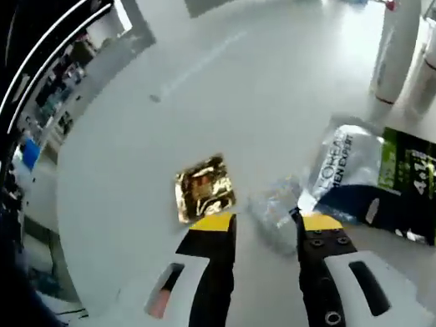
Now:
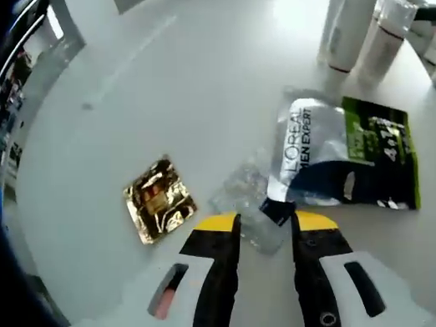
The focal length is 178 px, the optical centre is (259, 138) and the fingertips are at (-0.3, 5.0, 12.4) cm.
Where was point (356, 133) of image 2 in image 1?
[390, 162]
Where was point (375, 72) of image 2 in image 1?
[419, 106]
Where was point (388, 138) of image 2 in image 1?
[421, 171]
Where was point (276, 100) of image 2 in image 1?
[323, 124]
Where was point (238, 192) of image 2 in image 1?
[275, 196]
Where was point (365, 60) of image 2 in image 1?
[411, 93]
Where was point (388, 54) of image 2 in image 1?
[431, 89]
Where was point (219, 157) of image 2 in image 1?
[265, 164]
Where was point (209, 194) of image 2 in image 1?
[249, 193]
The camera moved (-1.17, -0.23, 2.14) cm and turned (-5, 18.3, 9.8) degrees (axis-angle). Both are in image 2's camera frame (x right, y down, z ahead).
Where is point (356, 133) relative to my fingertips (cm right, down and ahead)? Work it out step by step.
Same point in image 1: (390, 162)
Lens distortion: too large to triangulate
Estimated depth ≈ 14.8 cm
Right of the camera ≈ 9.0 cm
Down from the camera ≈ -0.5 cm
From the fingertips = (right, down, depth) − fingertips = (9.0, -0.5, 14.8) − (-0.3, 5.0, 12.4) = (9.3, -5.5, 2.4) cm
Between the fingers? no
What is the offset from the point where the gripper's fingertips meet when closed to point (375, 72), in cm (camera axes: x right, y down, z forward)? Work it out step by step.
Same point in image 1: (419, 106)
Lens distortion: too large to triangulate
Estimated depth ≈ 15.8 cm
Right of the camera ≈ 13.1 cm
Down from the camera ≈ -7.4 cm
From the fingertips = (right, down, depth) − fingertips = (13.1, -7.4, 15.8) − (-0.3, 5.0, 12.4) = (13.4, -12.4, 3.4) cm
Between the fingers? no
